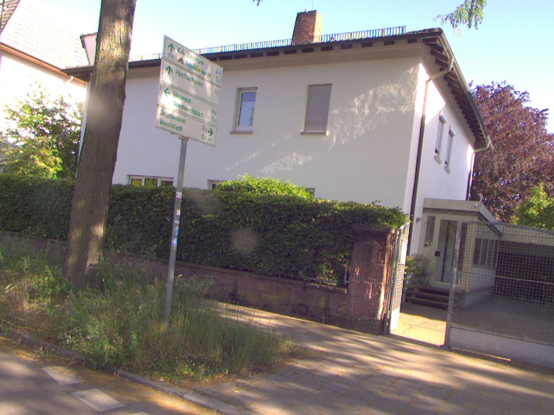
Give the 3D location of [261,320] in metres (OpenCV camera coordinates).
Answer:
(-0.27, 1.85, 7.84)

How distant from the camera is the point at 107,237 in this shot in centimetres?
700

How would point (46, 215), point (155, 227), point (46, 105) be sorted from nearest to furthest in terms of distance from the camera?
point (155, 227) → point (46, 215) → point (46, 105)

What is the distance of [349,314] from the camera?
7.95 m

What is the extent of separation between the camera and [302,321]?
8198 millimetres

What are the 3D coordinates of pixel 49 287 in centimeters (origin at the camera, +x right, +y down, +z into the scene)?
(-306, 105, 638)

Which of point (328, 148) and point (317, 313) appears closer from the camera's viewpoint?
point (317, 313)

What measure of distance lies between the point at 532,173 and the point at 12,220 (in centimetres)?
4164

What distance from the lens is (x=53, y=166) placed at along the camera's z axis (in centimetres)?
1955

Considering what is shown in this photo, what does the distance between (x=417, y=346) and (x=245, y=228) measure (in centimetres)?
387

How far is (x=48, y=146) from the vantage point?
20048 mm

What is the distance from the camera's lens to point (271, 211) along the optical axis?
8.98 meters

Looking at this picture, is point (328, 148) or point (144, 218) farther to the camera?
point (328, 148)

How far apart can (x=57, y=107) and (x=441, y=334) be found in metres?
19.5

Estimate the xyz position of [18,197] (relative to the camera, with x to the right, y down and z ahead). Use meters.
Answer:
(-6.98, -0.24, 13.10)

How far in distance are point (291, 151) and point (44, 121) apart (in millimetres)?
12433

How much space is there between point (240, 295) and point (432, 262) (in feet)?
24.8

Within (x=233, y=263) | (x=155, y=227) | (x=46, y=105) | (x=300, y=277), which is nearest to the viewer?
(x=300, y=277)

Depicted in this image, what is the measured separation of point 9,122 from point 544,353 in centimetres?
2529

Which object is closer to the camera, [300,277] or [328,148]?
[300,277]

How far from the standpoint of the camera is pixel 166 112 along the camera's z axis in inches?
217

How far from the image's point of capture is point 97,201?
664 centimetres

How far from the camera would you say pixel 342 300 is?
8080mm
